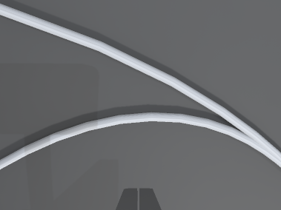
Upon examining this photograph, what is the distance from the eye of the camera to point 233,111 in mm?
266

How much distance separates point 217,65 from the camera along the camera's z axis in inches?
9.79

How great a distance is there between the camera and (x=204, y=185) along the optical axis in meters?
0.296

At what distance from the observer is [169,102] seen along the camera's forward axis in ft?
0.853

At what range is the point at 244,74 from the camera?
0.829 ft

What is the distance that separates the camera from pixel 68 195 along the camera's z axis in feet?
0.969

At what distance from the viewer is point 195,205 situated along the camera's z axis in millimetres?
306

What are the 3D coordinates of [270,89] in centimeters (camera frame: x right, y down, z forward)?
(9.3, -1.1, 25.9)

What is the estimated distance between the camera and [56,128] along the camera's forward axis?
0.872 ft

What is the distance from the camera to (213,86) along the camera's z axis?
25.6cm
